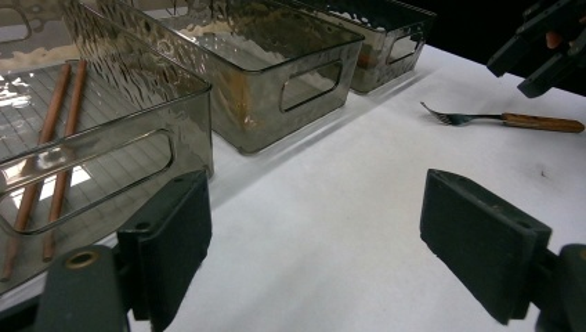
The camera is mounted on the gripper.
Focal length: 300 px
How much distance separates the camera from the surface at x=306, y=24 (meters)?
0.334 m
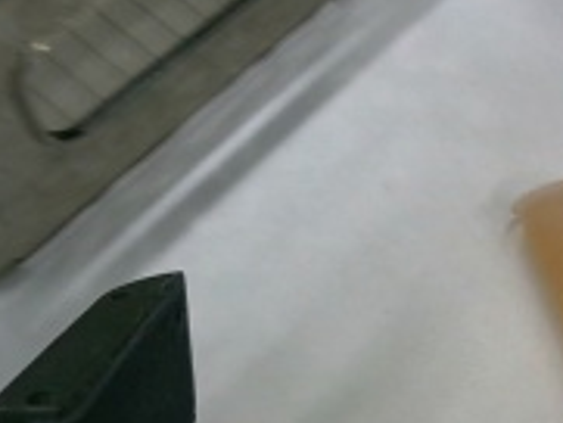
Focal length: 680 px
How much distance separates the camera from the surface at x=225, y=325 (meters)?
0.174 m
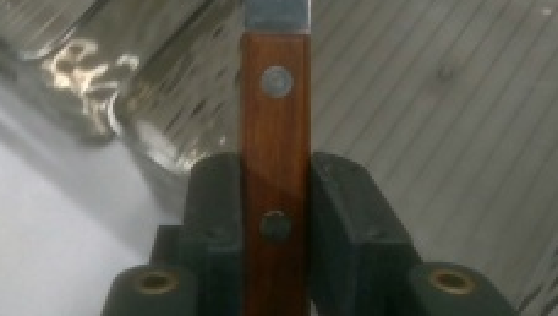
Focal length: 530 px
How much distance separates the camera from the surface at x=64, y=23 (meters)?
0.266 m
